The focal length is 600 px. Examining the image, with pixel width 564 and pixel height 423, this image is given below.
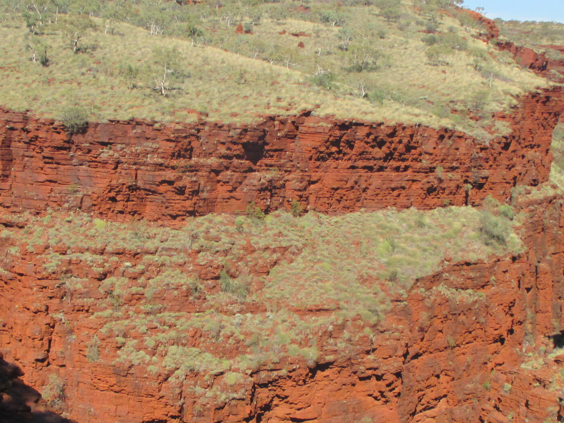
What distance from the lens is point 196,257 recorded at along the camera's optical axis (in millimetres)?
16205

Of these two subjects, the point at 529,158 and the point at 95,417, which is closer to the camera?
the point at 95,417

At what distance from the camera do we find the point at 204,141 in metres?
17.8

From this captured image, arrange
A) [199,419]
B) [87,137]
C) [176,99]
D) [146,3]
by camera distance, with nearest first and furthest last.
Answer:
[199,419] → [87,137] → [176,99] → [146,3]

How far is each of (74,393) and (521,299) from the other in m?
15.2

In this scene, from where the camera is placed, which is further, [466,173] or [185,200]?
[466,173]

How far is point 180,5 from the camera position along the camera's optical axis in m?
43.6

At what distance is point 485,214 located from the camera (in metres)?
21.6

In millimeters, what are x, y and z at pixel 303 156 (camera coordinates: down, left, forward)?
(-1764, -694, 19470)

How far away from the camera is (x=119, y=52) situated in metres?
25.1

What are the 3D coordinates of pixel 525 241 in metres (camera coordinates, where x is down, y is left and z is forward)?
(1.20, -9.58, 23.21)

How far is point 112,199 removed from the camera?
16.9 m

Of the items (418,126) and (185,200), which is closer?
(185,200)

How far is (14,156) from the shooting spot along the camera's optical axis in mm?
17290

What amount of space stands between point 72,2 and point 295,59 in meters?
12.9

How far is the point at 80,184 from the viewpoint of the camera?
16975 mm

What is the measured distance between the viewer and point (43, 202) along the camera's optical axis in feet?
55.6

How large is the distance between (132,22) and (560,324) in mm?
27274

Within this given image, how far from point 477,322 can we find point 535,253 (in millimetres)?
8189

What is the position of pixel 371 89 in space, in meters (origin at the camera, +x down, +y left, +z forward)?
(-5.37, -3.99, 26.97)

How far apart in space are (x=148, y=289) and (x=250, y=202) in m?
4.52

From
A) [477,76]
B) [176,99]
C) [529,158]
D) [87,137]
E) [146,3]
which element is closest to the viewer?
[87,137]

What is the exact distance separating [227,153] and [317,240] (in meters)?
3.80
